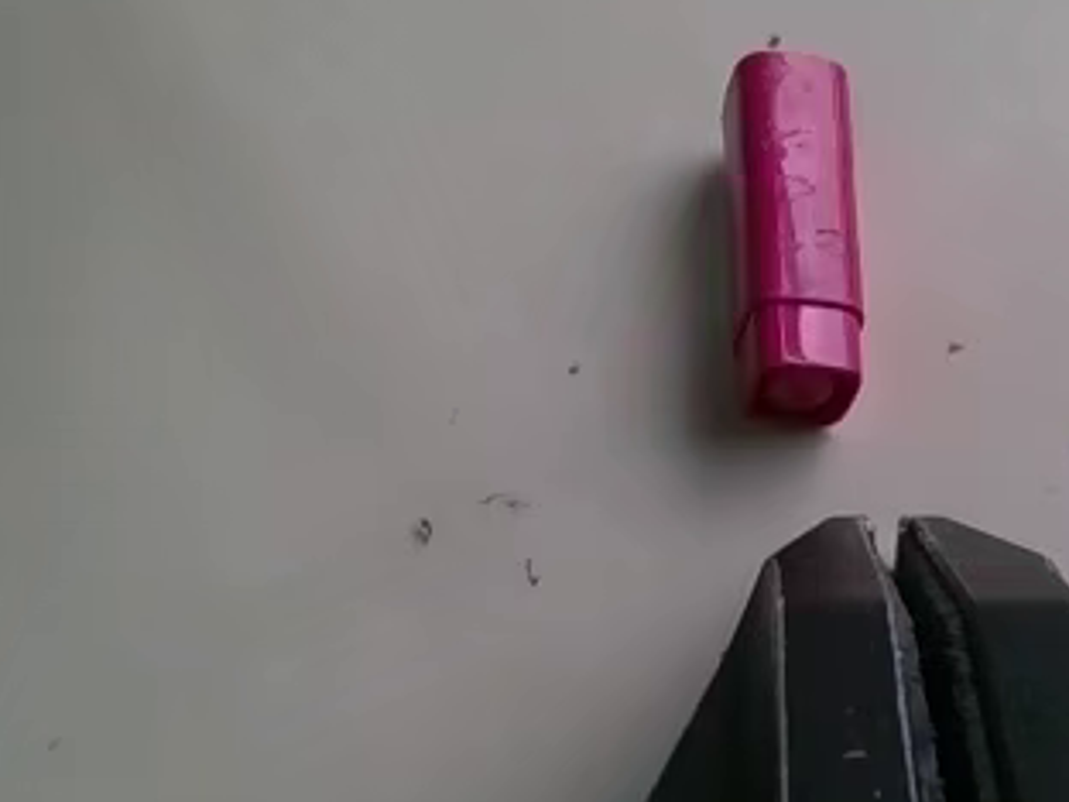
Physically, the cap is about 3.2 cm in length.
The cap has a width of 1.0 cm.
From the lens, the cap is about 10.9 cm away.
